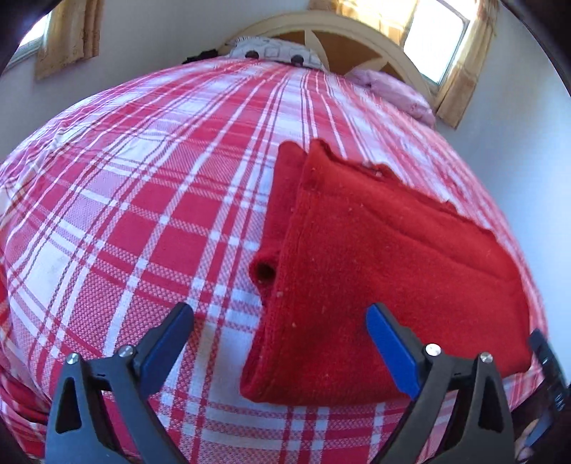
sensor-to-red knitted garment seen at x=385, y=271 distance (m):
0.130
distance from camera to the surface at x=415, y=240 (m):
0.162
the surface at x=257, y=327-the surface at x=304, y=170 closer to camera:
surface at x=257, y=327
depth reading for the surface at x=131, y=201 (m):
0.144
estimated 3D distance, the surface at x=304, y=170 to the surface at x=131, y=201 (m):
0.143
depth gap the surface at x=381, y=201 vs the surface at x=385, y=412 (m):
0.079
